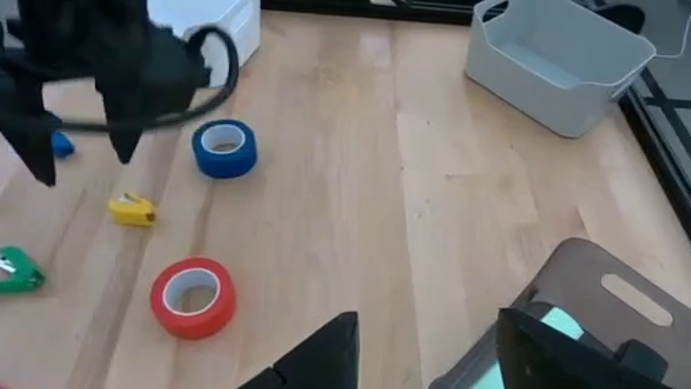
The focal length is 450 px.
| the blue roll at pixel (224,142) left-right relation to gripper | left |
